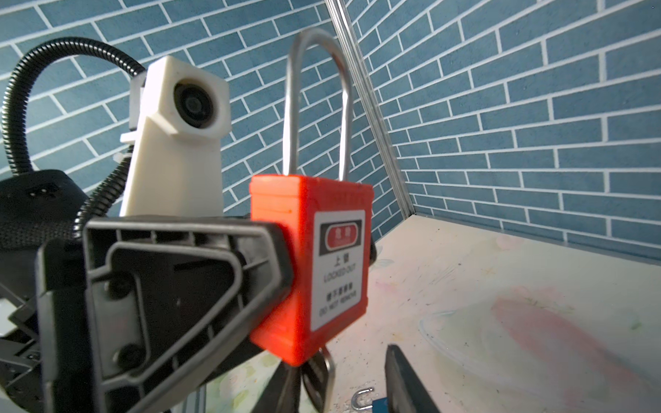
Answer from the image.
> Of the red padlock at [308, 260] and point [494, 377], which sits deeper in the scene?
Point [494, 377].
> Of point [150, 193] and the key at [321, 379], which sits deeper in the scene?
Point [150, 193].
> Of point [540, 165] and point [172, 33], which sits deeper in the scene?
Point [172, 33].
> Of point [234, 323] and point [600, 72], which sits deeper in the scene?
Point [600, 72].
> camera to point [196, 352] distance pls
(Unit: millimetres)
About 72 millimeters.
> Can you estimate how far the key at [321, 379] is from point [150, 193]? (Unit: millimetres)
About 114 millimeters.
